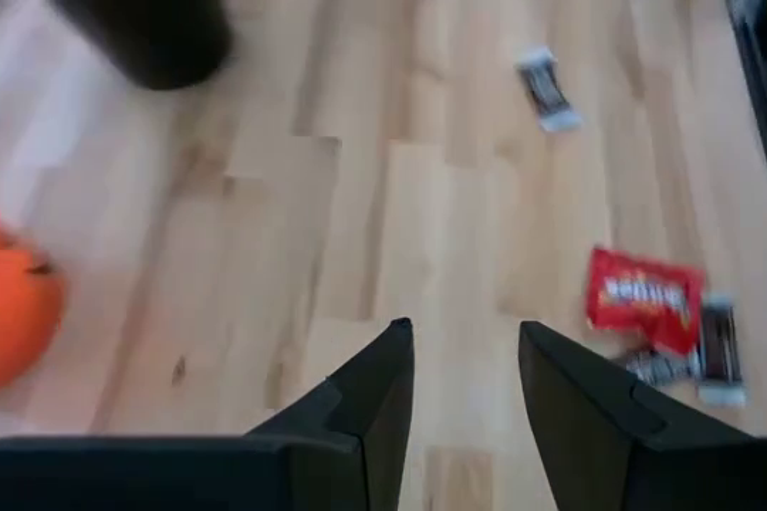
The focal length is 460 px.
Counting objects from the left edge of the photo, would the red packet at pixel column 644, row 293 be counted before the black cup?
no
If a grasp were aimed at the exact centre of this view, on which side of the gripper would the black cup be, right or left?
left
